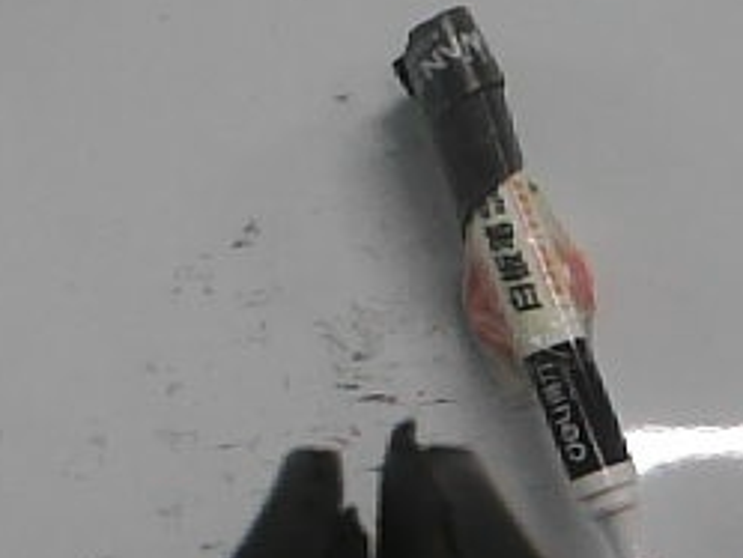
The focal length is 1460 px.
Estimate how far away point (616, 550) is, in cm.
31.0
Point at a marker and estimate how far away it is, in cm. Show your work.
Location: (526, 273)
Edge pixels: (446, 14), (595, 521)
Apparent span = √((595 − 446)² + (521 − 14)²) = 528 px
Physical span ≈ 11.6 cm
Distance from the camera = focal length × physical span ÷ apparent span = 1460 × 11.6 ÷ 528 = 32.1 cm
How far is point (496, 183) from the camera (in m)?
0.322
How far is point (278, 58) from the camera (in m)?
0.359
